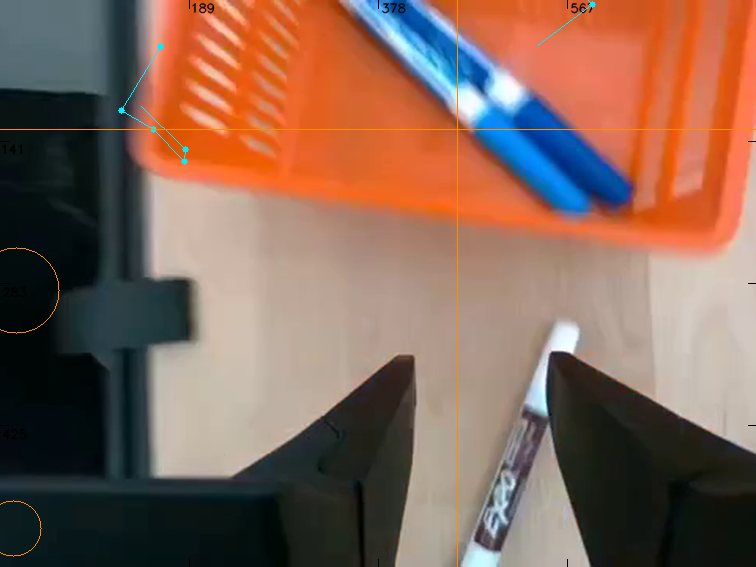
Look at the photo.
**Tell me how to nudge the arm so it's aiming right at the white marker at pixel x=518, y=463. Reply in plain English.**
0.8 inches to the right and 2.3 inches down in the gripper's own frame.

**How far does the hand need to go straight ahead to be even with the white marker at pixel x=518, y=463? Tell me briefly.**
1.7 inches more.

